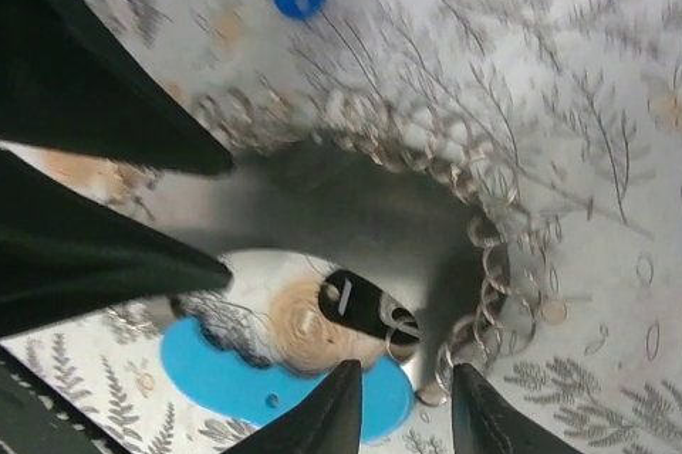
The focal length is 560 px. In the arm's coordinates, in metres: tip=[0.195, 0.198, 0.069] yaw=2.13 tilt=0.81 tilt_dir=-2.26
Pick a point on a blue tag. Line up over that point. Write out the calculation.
Blue tag: at (215, 378)
Where the gripper would land: (462, 335)
Gap right in the picture ≈ -0.106 m
Gap up in the picture ≈ -0.023 m
Picture right, in the arm's axes = (cos(yaw), sin(yaw)) = (cos(2.13), sin(2.13)) = (-0.531, 0.848)
Picture up, in the arm's axes = (-sin(yaw), cos(yaw)) = (-0.848, -0.531)
Move = gap right × picture right + gap up × picture up = -0.106 × (-0.531, 0.848) + (-0.023) × (-0.848, -0.531) = (0.076, -0.078) m
Target = tip + move = (0.195, 0.198) + (0.076, -0.078) = (0.271, 0.120) m
Distance to move = √(0.076² + (-0.078)²) = 0.109 m
Lined up to begin with (within 0.02 m)? 0.109 ≥ 0.02, so no
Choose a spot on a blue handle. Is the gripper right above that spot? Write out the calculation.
Blue handle: at (297, 2)
Where the gripper would land: (462, 335)
Gap right in the picture ≈ -0.065 m
Gap up in the picture ≈ 0.128 m
Picture right, in the arm's axes = (cos(yaw), sin(yaw)) = (cos(2.13), sin(2.13)) = (-0.531, 0.848)
Picture up, in the arm's axes = (-sin(yaw), cos(yaw)) = (-0.848, -0.531)
Move = gap right × picture right + gap up × picture up = -0.065 × (-0.531, 0.848) + 0.128 × (-0.848, -0.531) = (-0.074, -0.123) m
Target = tip + move = (0.195, 0.198) + (-0.074, -0.123) = (0.121, 0.075) m
Distance to move = √((-0.074)² + (-0.123)²) = 0.144 m
Lined up (within 0.02 m)? 0.144 ≥ 0.02, so no
